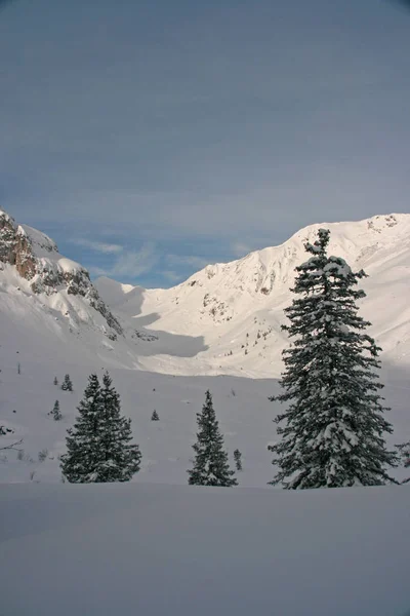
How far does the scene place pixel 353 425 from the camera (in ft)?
30.8

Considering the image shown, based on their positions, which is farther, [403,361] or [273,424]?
[403,361]

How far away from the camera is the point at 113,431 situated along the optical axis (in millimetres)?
14625

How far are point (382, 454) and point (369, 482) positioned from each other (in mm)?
919

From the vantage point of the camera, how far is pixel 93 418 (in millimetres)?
14703

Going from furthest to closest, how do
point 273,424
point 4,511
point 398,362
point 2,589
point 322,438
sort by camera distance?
point 398,362 > point 273,424 > point 322,438 > point 4,511 > point 2,589

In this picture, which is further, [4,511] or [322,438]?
[322,438]

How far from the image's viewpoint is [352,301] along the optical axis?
9.91m

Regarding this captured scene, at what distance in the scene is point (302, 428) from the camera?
9.70 m

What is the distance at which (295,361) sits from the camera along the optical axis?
10.1m

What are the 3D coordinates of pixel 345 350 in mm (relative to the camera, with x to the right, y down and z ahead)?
(3443, 1039, 9633)

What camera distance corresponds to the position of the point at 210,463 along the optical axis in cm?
1599

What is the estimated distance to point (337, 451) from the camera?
8.73 meters

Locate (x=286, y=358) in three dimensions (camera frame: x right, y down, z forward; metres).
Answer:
(2.15, 1.34, 10.40)

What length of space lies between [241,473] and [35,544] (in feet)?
72.8

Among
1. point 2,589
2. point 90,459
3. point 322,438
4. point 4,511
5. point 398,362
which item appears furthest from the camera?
point 398,362

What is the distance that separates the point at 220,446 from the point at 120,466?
448 centimetres

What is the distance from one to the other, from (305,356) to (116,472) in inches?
326

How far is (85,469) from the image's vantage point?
45.7 ft

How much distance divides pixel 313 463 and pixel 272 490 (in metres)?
3.32

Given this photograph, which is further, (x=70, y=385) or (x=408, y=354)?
(x=408, y=354)

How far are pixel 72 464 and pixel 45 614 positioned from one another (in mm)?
12607

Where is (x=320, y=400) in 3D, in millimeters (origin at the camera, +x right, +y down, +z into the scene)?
(2776, 2233, 9492)
